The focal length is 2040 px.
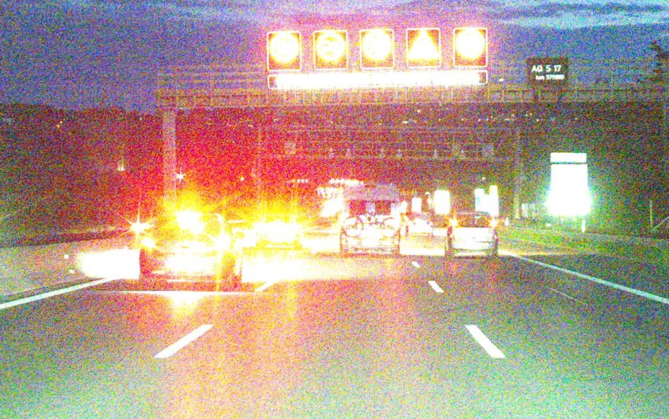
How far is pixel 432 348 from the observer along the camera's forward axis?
22507mm

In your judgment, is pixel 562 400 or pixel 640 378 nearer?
pixel 562 400

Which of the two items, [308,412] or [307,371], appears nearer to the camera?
[308,412]

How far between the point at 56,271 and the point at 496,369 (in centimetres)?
2114

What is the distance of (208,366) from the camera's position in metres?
19.6

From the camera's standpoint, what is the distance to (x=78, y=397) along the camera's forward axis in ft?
53.5

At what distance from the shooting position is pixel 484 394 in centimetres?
1679

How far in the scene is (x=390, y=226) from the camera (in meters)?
66.6

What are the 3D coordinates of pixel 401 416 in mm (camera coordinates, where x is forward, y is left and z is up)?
(14873, -490, -1500)

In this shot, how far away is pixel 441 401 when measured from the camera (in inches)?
635

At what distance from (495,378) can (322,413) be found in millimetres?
3402

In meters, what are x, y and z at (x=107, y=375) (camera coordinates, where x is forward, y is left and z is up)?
(18.45, 2.05, -1.48)

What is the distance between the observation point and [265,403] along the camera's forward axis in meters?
16.0

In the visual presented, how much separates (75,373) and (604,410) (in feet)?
17.0

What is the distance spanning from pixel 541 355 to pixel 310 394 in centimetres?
538

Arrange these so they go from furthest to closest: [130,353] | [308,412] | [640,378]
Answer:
[130,353] > [640,378] > [308,412]

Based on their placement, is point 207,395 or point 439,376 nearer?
point 207,395

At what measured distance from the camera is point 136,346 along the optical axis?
2240cm

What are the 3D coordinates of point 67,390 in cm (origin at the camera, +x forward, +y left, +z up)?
(1696, 221, -148)

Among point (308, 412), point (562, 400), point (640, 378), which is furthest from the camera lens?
point (640, 378)

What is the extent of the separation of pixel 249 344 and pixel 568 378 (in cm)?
524

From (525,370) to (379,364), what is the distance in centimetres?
144

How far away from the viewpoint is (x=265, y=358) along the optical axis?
67.7 ft
